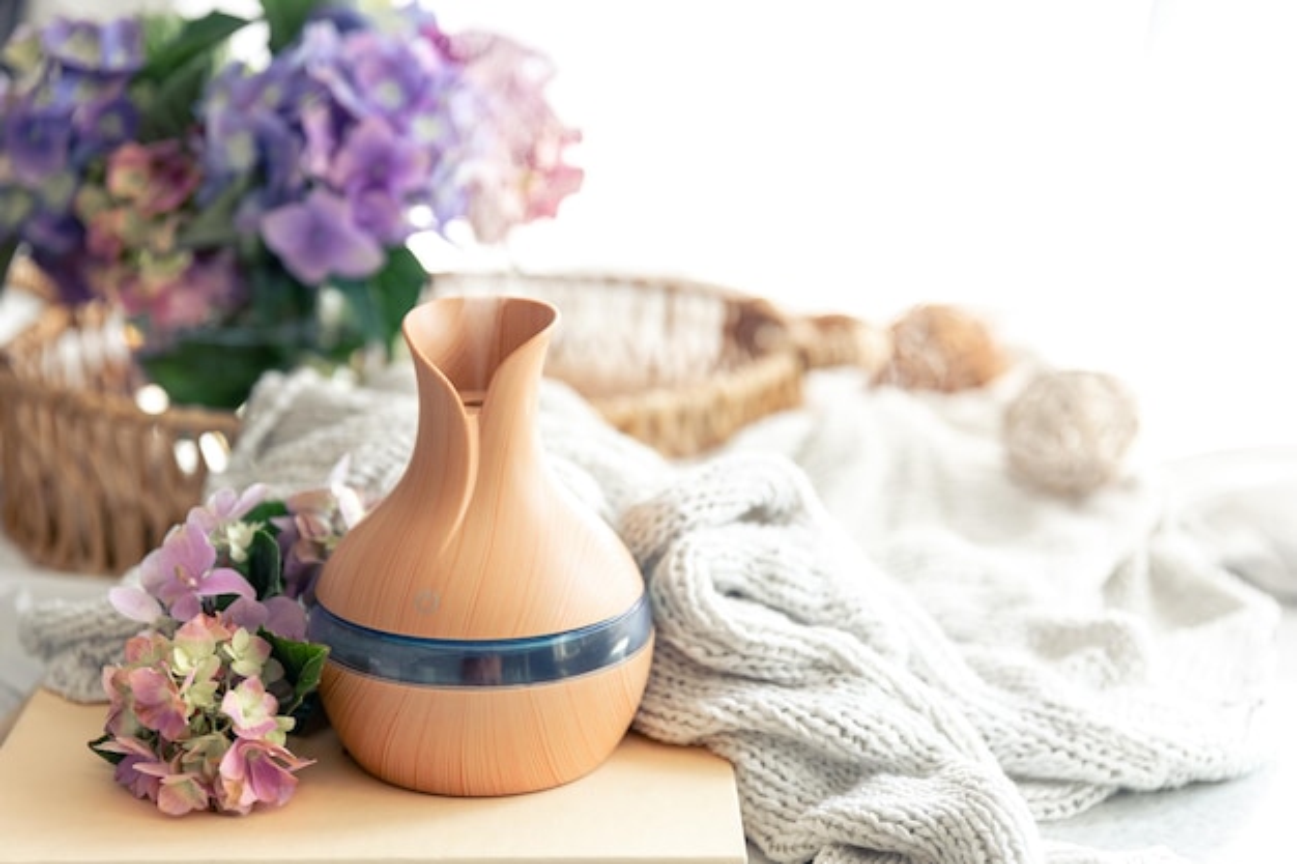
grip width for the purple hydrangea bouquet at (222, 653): 0.065 m.
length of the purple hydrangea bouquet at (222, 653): 0.112 m.
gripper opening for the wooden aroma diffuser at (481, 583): 0.093 m.
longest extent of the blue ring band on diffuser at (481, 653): 0.096 m.
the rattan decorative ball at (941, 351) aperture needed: 0.051 m.
